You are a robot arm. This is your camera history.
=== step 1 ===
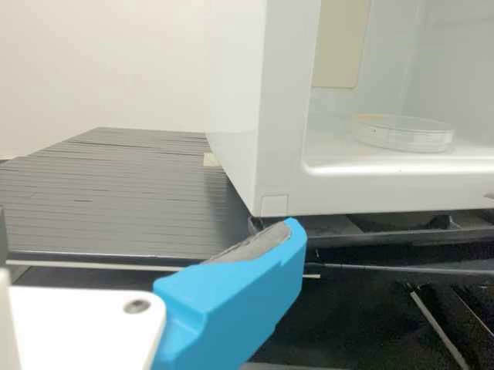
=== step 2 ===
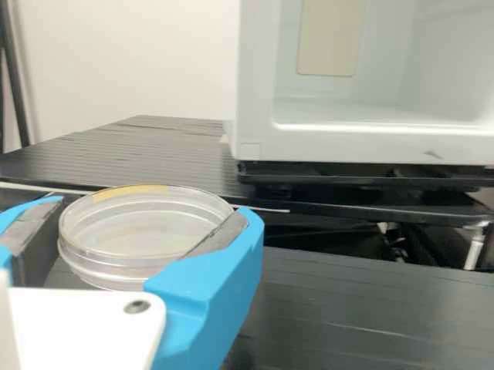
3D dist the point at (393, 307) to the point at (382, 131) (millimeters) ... 189
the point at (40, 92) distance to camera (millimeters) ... 1004
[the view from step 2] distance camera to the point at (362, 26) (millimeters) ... 535
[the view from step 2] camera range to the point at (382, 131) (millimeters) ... 335
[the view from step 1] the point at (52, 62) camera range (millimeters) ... 815
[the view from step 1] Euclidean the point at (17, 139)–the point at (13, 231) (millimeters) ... 692
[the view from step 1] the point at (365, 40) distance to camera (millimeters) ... 470
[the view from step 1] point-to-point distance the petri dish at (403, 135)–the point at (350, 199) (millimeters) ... 99
